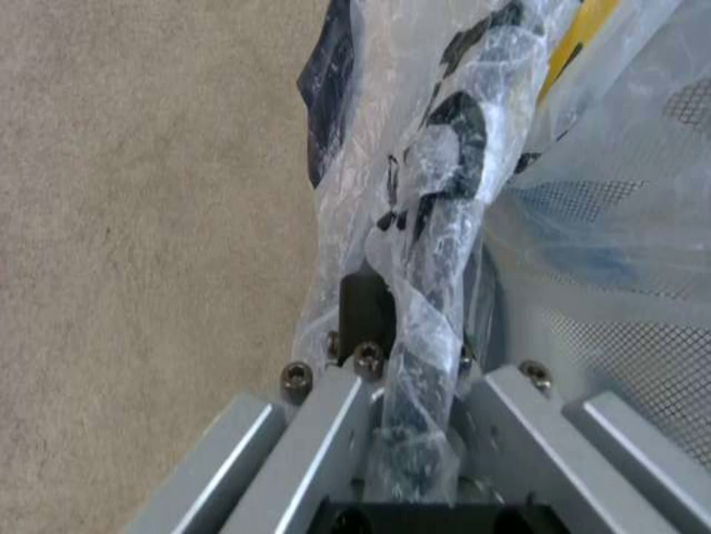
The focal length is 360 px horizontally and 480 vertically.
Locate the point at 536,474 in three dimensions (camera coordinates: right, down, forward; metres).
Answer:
(0.039, 0.033, 0.075)

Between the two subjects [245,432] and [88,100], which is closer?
[245,432]

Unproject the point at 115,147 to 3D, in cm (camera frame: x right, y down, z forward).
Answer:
(-30.2, -11.6, 45.2)

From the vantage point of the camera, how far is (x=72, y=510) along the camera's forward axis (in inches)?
15.86

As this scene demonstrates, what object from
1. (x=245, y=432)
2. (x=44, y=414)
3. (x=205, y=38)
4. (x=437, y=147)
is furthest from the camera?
(x=205, y=38)

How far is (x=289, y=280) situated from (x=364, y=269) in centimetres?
35.8

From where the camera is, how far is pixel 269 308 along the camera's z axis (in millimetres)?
475

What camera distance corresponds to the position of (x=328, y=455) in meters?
0.076

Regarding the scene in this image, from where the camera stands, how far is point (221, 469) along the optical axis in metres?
0.073

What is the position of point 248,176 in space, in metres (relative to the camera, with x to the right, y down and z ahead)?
(-0.141, -0.094, 0.485)

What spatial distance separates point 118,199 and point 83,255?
0.216ft

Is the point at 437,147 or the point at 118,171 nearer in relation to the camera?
the point at 437,147

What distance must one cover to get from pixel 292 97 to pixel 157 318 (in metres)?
0.284

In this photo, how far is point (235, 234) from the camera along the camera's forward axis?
0.475m

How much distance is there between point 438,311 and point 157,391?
17.55 inches

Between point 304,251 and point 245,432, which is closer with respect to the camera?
point 245,432

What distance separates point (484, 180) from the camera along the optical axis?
0.100m

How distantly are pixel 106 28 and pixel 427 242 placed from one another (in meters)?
0.523

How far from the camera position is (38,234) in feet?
1.404

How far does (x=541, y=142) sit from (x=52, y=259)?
0.524 meters

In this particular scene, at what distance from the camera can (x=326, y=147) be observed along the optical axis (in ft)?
0.581

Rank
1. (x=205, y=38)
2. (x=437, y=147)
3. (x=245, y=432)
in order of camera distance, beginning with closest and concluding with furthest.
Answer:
(x=245, y=432) < (x=437, y=147) < (x=205, y=38)

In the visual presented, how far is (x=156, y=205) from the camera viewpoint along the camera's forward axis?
45.9cm
